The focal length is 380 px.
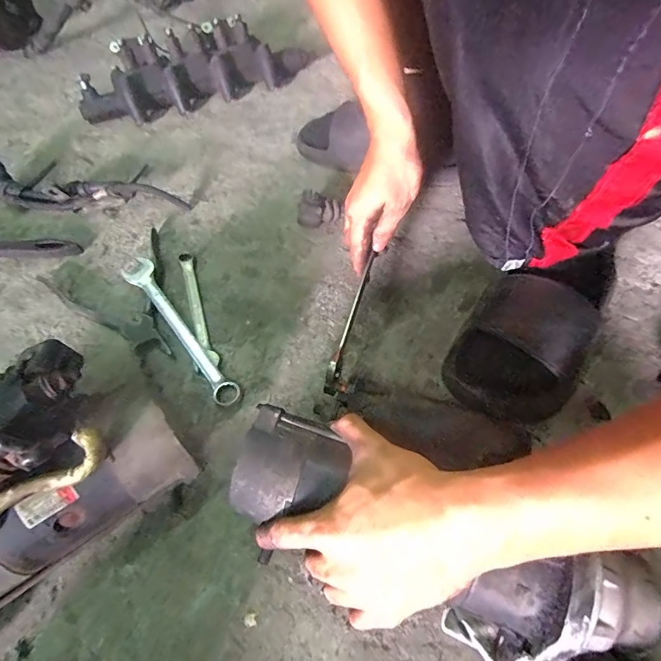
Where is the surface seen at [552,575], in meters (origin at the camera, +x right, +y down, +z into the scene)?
(0.137, 0.151, 0.236)

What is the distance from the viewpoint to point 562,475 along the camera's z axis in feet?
0.661

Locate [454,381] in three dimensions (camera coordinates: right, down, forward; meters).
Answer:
(0.129, 0.053, 0.399)

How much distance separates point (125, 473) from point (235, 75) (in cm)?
65.4

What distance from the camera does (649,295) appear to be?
0.469 meters

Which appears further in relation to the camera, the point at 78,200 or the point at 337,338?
the point at 78,200

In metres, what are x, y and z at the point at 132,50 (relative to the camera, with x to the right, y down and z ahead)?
(-0.313, -0.442, 0.607)

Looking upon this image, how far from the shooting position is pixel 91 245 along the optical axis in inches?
19.97

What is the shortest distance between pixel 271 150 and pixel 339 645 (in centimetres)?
62.4

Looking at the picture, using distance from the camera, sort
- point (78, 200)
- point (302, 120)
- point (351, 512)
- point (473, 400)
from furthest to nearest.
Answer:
point (302, 120) > point (78, 200) > point (473, 400) > point (351, 512)

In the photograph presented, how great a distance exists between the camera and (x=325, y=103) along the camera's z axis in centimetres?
66.6

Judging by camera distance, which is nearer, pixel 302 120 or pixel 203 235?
pixel 203 235

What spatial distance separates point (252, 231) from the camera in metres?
0.523

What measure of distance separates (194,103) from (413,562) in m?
0.732

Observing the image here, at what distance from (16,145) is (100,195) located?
23.7 centimetres

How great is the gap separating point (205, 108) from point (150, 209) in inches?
9.62

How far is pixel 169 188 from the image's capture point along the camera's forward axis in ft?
1.846

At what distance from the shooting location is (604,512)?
191 mm

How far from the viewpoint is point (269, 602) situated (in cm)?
31.8

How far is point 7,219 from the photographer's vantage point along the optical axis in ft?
1.756

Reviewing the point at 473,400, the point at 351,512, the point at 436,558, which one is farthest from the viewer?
the point at 473,400

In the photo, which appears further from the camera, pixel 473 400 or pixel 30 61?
pixel 30 61

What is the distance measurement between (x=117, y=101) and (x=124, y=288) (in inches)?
14.23
